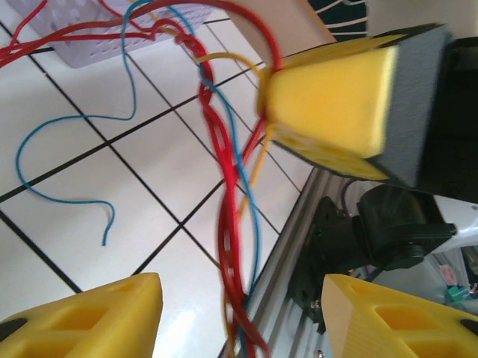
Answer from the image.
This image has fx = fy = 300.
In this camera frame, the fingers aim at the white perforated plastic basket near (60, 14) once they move up.
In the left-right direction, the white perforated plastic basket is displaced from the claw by fifteen centimetres to the left.
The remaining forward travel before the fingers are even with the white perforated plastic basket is twenty-one centimetres.
